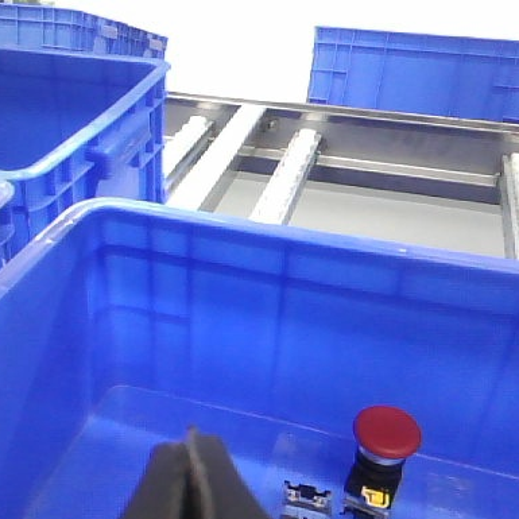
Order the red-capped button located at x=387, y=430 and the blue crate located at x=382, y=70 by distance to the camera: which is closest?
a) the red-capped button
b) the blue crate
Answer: a
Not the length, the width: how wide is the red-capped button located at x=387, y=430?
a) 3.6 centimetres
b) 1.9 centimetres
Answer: a
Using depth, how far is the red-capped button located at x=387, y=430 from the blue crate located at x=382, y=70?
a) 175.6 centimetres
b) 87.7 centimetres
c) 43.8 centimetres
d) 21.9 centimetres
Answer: b
